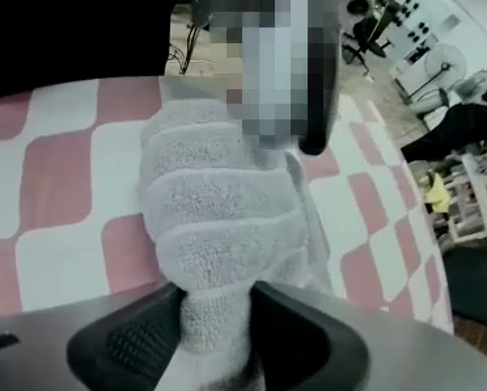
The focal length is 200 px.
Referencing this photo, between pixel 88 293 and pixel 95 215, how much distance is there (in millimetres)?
53

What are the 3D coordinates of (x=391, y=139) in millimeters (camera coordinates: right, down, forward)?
(299, -107, 342)

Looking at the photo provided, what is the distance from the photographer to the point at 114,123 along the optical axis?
0.461 feet

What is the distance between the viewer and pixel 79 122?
5.02 inches

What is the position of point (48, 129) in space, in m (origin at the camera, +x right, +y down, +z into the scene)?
(-0.163, -0.054, 0.114)

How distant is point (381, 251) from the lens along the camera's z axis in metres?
0.221

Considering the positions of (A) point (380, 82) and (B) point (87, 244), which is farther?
(A) point (380, 82)

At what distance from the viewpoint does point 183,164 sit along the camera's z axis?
0.102m

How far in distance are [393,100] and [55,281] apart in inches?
149.86

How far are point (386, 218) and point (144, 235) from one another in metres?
0.293

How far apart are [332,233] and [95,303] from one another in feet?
0.702

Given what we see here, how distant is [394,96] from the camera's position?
265.1 centimetres

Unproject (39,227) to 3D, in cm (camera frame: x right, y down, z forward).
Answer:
(-14.1, 2.5, 9.7)

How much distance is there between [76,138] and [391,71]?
5.074 m

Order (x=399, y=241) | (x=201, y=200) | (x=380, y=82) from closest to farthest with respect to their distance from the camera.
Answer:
(x=201, y=200) → (x=399, y=241) → (x=380, y=82)

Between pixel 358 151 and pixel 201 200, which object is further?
pixel 358 151

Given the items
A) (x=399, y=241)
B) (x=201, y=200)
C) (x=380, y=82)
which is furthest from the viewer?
(x=380, y=82)

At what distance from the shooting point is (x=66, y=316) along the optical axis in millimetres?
95

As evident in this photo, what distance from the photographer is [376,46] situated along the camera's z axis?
209.2cm

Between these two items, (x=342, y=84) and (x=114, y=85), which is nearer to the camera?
(x=114, y=85)

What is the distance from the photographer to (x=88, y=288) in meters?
0.102

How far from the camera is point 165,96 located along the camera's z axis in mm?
169

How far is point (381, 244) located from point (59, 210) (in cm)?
33.1
